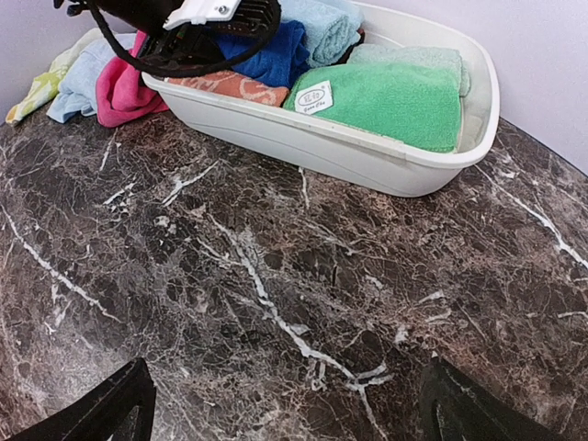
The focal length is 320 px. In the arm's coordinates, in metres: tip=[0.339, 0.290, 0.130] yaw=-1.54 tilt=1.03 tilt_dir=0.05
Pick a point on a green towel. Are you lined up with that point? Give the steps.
Green towel: pixel (407, 103)
Going straight down, the gripper lands at: (293, 394)
Error right in the picture ≈ 0.093 m
Error up in the picture ≈ 0.188 m
Picture right, in the arm's axes = (cos(yaw), sin(yaw)) = (cos(-1.54), sin(-1.54)) = (0.031, -1.000)
Picture up, in the arm's axes = (-sin(yaw), cos(yaw)) = (1.000, 0.031)
Move = error right · picture right + error up · picture up = 0.093 · (0.031, -1.000) + 0.188 · (1.000, 0.031) = (0.191, -0.087) m
New position = tip + move = (0.339, 0.290) + (0.191, -0.087) = (0.530, 0.203) m
Distance to move = √(0.191² + (-0.087)²) = 0.210 m
Lined up (within 0.02 m)? 0.210 ≥ 0.02, so no
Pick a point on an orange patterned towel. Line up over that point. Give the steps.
Orange patterned towel: pixel (230, 83)
Going straight down, the gripper lands at: (293, 394)
Error right in the picture ≈ -0.054 m
Error up in the picture ≈ 0.254 m
Picture right, in the arm's axes = (cos(yaw), sin(yaw)) = (cos(-1.54), sin(-1.54)) = (0.031, -1.000)
Picture up, in the arm's axes = (-sin(yaw), cos(yaw)) = (1.000, 0.031)
Move = error right · picture right + error up · picture up = -0.054 · (0.031, -1.000) + 0.254 · (1.000, 0.031) = (0.252, 0.062) m
New position = tip + move = (0.339, 0.290) + (0.252, 0.062) = (0.591, 0.352) m
Distance to move = √(0.252² + 0.062²) = 0.260 m
Lined up already (within 0.02 m)? 0.260 ≥ 0.02, so no
